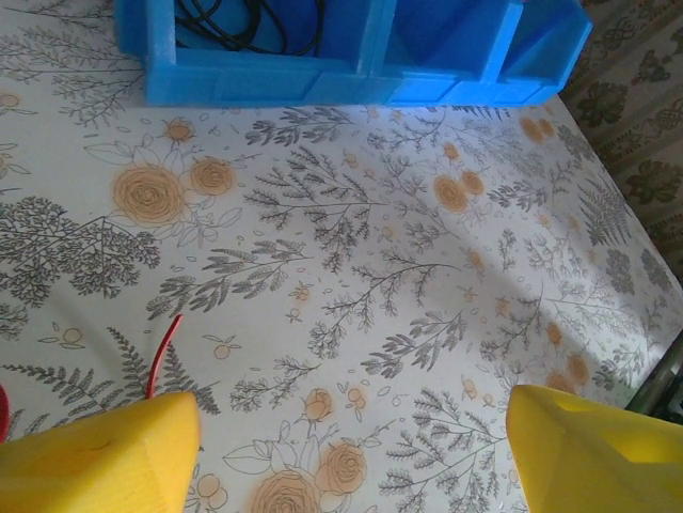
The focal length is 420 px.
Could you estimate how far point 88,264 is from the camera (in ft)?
0.71

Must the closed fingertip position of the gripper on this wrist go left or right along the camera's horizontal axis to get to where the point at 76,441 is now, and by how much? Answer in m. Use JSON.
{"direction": "left", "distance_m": 0.049}

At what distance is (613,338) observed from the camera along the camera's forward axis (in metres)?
0.43

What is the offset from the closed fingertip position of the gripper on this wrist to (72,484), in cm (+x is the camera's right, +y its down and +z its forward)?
(-4.0, -0.2, -3.6)

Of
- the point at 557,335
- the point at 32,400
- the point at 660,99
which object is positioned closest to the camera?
the point at 32,400

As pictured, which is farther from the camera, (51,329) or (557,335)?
(557,335)

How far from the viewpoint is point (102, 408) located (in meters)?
0.20

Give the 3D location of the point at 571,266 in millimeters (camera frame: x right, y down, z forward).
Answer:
(244, 10, 445)

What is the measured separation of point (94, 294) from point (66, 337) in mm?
24

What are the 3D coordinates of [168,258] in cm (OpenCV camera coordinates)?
(-10.3, 0.0, 24.0)

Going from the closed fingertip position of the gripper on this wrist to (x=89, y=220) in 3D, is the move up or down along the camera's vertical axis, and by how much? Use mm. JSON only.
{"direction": "up", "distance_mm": 54}

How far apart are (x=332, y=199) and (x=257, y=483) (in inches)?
7.69

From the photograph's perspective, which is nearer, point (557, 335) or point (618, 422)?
point (618, 422)

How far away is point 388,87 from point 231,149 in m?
0.14

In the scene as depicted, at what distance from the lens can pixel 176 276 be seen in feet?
0.78

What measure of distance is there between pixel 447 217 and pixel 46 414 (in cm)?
31.6

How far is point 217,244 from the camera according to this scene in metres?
0.26

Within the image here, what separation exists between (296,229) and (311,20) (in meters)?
0.18

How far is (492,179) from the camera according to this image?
0.44 meters

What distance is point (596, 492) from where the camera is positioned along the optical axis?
0.06m

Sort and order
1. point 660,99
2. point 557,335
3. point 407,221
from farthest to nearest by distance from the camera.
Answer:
point 660,99
point 557,335
point 407,221

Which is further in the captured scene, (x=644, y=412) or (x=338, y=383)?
(x=644, y=412)

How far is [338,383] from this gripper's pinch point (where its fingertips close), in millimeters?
173

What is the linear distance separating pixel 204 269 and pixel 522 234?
1.050ft

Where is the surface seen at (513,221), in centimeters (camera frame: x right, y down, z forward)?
(17.3, -3.6, 42.5)

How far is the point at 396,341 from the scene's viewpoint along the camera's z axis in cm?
29.6

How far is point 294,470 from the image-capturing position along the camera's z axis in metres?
0.23
